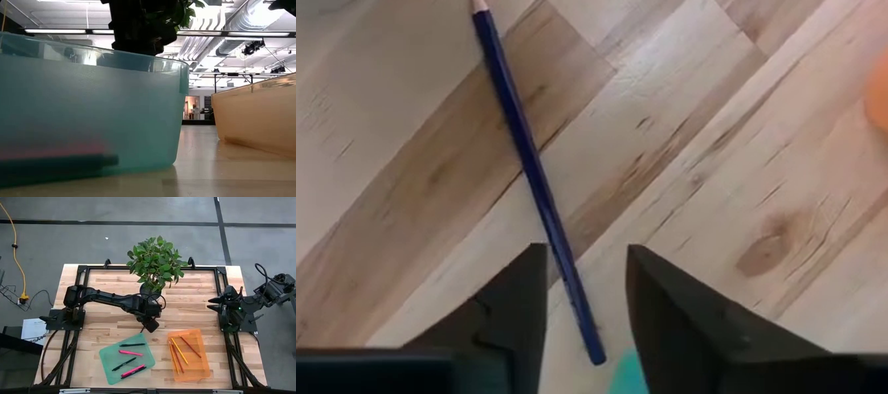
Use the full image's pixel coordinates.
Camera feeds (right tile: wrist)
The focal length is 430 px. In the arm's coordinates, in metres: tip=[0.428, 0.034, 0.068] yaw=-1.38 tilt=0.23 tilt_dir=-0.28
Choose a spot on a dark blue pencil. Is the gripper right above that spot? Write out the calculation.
Dark blue pencil: pixel (525, 162)
Going straight down, the gripper lands at: (560, 210)
Error right in the image ≈ -0.014 m
Error up in the image ≈ 0.021 m
Image right, in the arm's axes = (cos(yaw), sin(yaw)) = (cos(-1.38), sin(-1.38)) = (0.190, -0.982)
Image up, in the arm's axes = (-sin(yaw), cos(yaw)) = (0.982, 0.190)
Move = error right * image right + error up * image up = -0.014 * (0.190, -0.982) + 0.021 * (0.982, 0.190) = (0.018, 0.018) m
New position = tip + move = (0.428, 0.034) + (0.018, 0.018) = (0.446, 0.052) m
Distance to move = sqrt(0.018^2 + 0.018^2) = 0.025 m
Lined up (within 0.02 m)? 0.025 >= 0.02, so no
